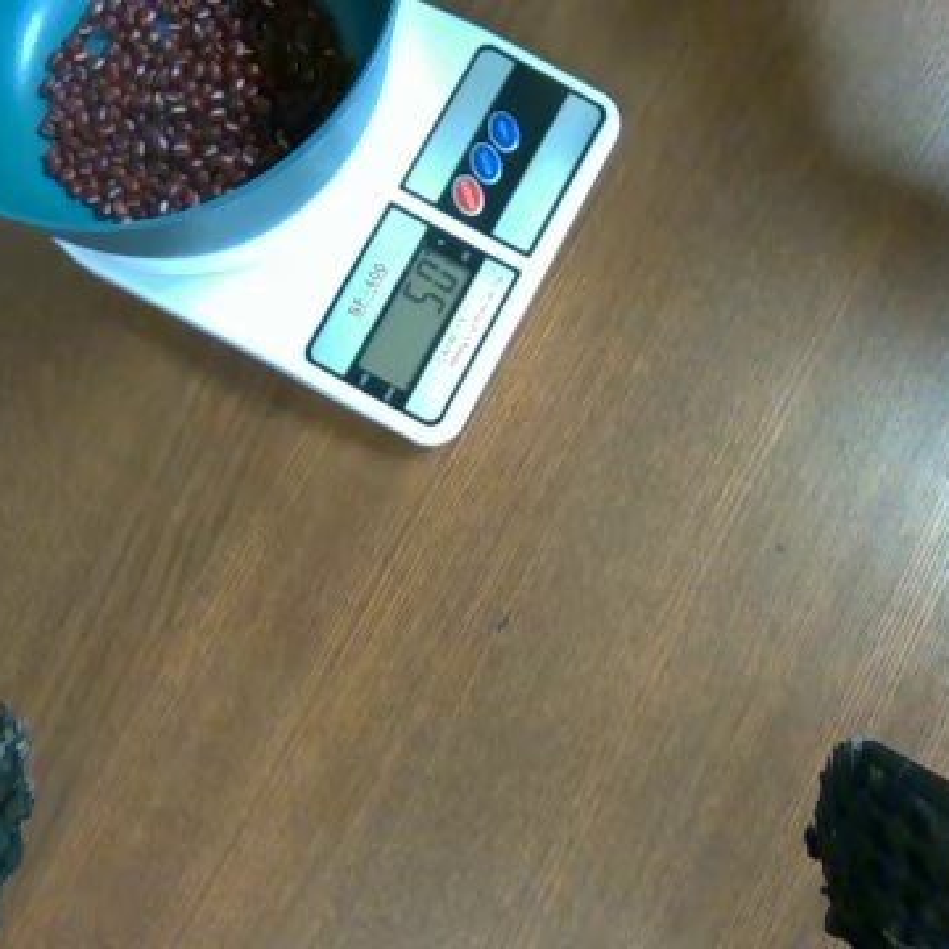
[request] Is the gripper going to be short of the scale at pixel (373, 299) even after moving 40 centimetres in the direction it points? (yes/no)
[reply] No.
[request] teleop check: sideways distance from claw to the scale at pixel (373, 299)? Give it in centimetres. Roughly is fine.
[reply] 2 centimetres to the left.
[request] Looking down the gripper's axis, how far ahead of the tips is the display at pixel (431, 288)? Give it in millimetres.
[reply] 244 millimetres.
